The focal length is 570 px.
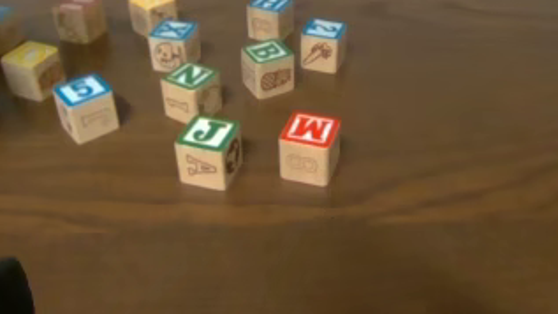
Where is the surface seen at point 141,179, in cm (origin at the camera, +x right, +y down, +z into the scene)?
(-8.3, 1.3, 35.6)

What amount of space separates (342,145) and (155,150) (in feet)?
0.40

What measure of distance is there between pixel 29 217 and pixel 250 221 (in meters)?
0.12

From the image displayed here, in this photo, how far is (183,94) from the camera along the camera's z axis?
382 mm

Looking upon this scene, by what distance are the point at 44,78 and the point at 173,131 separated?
10.8cm

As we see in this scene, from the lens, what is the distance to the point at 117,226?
1.070 feet

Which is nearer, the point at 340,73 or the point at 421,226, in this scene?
the point at 421,226

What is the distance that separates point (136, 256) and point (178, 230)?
2.6cm

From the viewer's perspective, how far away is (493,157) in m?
0.36

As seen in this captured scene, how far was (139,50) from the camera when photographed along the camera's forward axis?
48.0 centimetres

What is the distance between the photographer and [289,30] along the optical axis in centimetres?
48.0

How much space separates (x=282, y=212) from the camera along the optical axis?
0.33m

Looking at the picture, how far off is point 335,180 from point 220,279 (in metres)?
0.09

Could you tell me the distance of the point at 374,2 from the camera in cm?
54.4

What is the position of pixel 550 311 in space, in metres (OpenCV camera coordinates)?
(0.129, 0.073, 0.273)

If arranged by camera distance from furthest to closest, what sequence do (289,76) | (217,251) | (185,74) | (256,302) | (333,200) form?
(289,76) → (185,74) → (333,200) → (217,251) → (256,302)

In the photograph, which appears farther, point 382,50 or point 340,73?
point 382,50

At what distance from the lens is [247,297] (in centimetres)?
28.8

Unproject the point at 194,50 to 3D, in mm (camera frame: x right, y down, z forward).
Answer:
(-65, -83, 443)

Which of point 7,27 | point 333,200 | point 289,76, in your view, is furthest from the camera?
point 7,27

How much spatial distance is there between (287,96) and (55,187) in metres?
0.17

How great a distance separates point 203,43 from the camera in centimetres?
48.6

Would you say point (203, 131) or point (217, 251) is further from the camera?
point (203, 131)
